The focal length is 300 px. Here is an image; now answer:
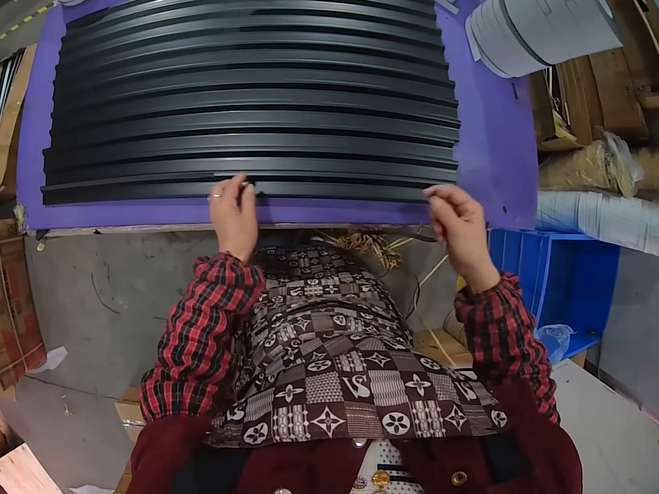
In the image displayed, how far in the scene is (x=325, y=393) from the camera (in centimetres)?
20.3

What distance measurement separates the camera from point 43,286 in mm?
1042

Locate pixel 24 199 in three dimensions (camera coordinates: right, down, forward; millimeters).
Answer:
(-647, -106, 376)

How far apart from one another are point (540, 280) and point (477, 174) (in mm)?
777

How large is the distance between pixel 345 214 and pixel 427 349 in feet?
3.04

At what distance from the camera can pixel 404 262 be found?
1.31m

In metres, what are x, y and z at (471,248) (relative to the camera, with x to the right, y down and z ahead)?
(0.163, 0.002, 0.312)

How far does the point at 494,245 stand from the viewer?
1297 millimetres

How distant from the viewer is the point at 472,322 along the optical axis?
12.87 inches

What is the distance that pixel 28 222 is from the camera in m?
0.39

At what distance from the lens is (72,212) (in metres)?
0.42

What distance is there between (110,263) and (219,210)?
114.3cm

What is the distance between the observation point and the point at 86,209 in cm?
43.5

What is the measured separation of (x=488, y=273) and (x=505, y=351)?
0.323ft

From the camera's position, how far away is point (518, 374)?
0.28 metres

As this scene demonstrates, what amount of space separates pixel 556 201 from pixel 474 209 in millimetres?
1204

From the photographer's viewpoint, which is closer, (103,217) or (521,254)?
(103,217)

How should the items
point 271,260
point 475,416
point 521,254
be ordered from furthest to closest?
point 521,254
point 271,260
point 475,416

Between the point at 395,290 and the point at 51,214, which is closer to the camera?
the point at 51,214

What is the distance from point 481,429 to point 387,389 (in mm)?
90

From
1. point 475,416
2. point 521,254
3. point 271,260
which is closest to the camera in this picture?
point 475,416

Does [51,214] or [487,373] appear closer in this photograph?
[487,373]

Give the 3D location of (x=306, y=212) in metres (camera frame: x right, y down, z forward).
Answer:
(-0.039, -0.058, 0.503)
